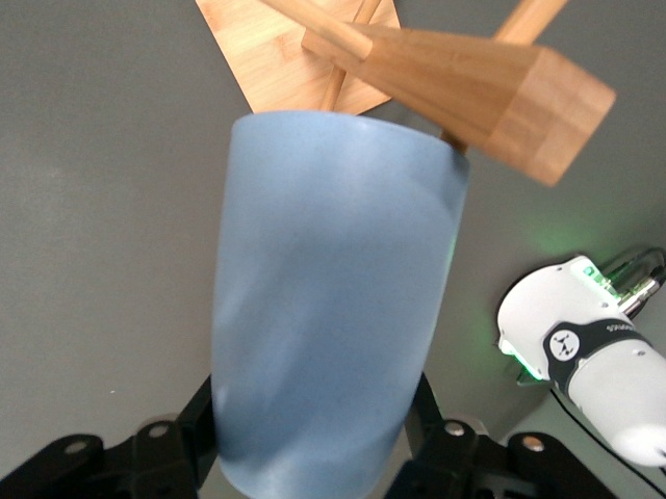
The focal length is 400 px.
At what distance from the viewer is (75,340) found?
19.25 inches

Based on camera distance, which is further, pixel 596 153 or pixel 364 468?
pixel 596 153

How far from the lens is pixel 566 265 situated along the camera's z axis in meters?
0.57

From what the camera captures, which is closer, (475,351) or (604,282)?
(604,282)

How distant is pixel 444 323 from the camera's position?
59.5 centimetres

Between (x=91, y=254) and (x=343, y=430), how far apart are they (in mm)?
427

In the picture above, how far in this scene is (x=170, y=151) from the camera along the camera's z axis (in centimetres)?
40.1

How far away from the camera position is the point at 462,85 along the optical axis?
4.39 inches

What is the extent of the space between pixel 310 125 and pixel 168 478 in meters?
0.09

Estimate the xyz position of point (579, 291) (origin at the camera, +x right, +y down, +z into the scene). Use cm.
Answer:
(32.0, 5.4, 52.7)

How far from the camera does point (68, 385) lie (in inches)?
20.52

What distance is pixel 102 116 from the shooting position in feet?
1.23

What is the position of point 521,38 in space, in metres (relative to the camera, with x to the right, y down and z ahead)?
(0.049, -0.056, 0.106)

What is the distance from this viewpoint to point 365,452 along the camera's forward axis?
117 mm

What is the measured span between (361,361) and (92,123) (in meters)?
0.39

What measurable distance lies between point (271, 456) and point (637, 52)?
0.56m

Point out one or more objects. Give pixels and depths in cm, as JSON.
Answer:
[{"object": "cup", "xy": [333, 301], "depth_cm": 10.5}]

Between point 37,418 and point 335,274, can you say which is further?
point 37,418
